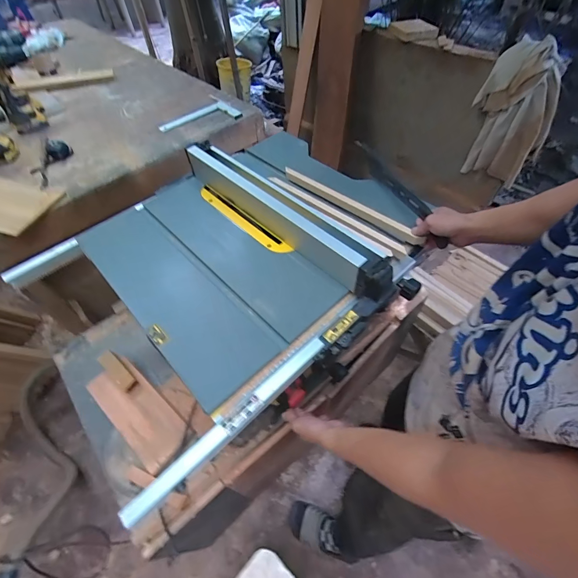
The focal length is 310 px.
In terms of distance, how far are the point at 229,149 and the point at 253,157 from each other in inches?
12.31

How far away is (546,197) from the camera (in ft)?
1.55

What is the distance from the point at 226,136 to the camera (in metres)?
1.12

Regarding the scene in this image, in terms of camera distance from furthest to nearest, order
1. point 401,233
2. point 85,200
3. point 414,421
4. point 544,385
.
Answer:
point 85,200
point 401,233
point 414,421
point 544,385

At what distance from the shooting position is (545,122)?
143.0cm

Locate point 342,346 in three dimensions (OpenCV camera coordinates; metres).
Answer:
(0.099, 0.105, 0.577)

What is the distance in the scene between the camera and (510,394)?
10.94 inches

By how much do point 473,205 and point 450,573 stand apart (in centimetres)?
173.4

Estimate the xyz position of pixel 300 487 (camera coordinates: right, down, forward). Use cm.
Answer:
(4.5, 76.4, 120.4)

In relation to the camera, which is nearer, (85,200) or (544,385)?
(544,385)

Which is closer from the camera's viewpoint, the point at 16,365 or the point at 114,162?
the point at 114,162

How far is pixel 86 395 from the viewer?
2.794 ft

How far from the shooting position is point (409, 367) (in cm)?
146.9

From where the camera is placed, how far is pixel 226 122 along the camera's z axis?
1.12 metres

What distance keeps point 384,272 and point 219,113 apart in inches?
37.99

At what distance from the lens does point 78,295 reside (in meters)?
1.21

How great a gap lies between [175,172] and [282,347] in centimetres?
75.6

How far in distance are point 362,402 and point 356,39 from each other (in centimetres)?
212.2

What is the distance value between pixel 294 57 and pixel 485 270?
2.05 m

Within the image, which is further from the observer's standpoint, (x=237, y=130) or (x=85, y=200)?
(x=237, y=130)

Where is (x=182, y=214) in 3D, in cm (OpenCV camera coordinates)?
(-27.2, -19.0, 79.8)

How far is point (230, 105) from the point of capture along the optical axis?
118.4 centimetres

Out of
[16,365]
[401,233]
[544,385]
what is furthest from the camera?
[16,365]
